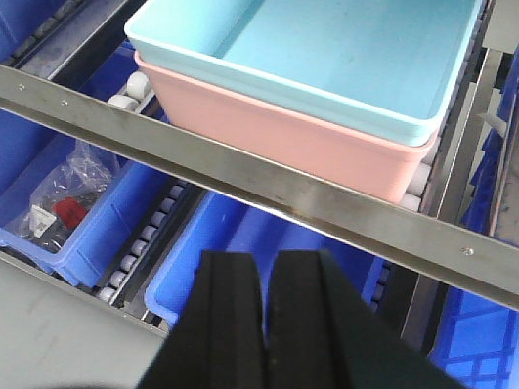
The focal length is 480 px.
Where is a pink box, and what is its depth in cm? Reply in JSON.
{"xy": [371, 164], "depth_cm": 34.6}
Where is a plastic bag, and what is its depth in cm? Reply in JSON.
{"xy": [63, 198], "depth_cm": 95.3}
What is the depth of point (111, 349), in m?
1.017
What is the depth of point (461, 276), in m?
0.381
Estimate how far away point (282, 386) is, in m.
0.074
